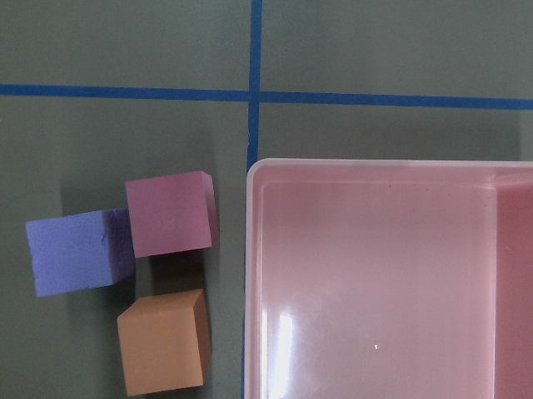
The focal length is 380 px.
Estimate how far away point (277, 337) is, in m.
0.361
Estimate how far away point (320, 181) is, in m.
0.361
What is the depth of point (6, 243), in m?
0.354
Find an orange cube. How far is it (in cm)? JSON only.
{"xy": [163, 328], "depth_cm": 29.7}
